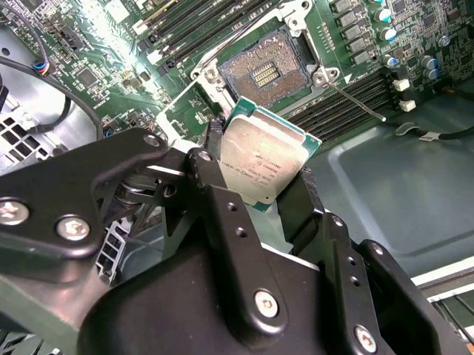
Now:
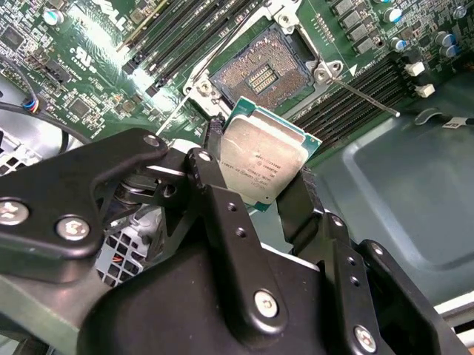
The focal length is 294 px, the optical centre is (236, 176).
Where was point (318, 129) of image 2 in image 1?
[309, 128]
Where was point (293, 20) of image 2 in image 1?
[301, 25]
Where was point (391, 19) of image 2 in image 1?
[386, 38]
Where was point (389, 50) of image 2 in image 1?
[381, 65]
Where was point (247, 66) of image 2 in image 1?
[254, 61]
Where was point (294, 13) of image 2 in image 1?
[303, 19]
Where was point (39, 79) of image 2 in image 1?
[51, 43]
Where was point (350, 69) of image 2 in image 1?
[345, 77]
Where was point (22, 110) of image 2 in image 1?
[30, 71]
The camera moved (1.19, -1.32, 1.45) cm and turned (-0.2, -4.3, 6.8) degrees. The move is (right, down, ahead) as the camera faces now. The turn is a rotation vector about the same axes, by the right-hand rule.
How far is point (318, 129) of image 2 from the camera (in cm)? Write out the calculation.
Match in image 1: (309, 128)
Lens distortion: small
Without the rotation = (309, 128) rotated by (0.2, 4.3, -6.8) degrees = (326, 116)
Shift in y = 116 - 129 = -13 px
Pixels from centre = 116 - 176 = -60 px
Depth = (focal length * move down - pixels from centre * move ahead) / shift = (294 * (-1.32) - (-60) * 1.45) / (-13) = (-388.08 - (-87)) / (-13) = -301.08 / (-13) = 23.2 cm
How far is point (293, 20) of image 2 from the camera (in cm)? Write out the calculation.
Match in image 1: (301, 25)
Lens distortion: small
Without the rotation = (301, 25) rotated by (0.2, 4.3, -6.8) degrees = (306, 13)
Shift in x = 306 - 293 = 13 px
Pixels from centre = 306 - 236 = 70 px
Depth = (focal length * move right - pixels from centre * move ahead) / shift = (294 * 1.19 - 70 * 1.45) / 13 = (349.86 - 101.5) / 13 = 248.36 / 13 = 19.1 cm
